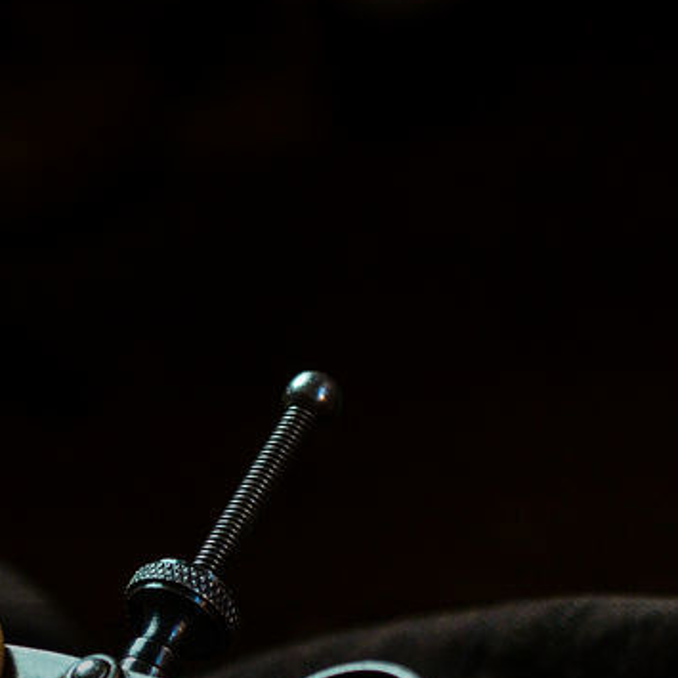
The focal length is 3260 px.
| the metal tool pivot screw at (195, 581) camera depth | 15 in |
